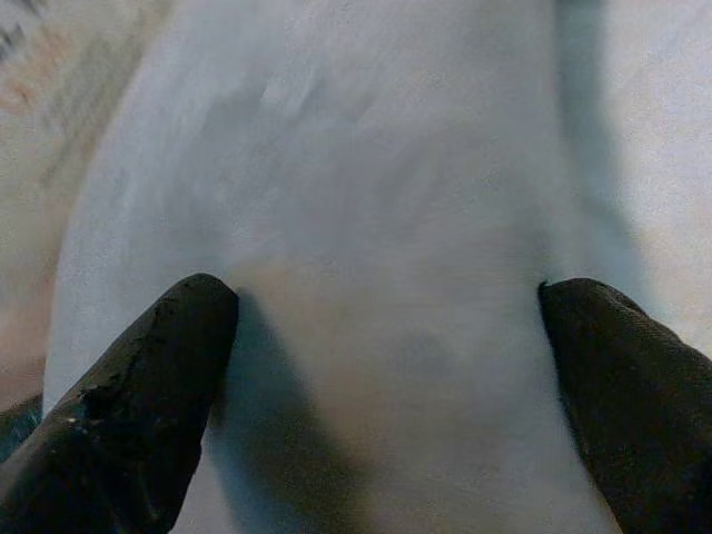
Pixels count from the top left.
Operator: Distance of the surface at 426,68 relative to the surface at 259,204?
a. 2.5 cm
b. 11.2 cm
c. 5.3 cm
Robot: c
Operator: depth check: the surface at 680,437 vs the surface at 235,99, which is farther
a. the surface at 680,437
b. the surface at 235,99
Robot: b
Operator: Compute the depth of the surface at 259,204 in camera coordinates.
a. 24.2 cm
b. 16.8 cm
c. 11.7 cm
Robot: c
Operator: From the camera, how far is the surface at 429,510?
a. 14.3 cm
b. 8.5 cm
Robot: b
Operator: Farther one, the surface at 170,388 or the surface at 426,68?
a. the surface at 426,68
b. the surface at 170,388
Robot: a
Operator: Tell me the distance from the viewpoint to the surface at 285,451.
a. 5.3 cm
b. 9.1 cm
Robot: b
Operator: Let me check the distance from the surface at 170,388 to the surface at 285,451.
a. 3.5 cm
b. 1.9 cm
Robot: a
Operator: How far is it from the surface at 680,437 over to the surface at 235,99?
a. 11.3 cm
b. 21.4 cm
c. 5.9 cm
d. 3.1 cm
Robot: a
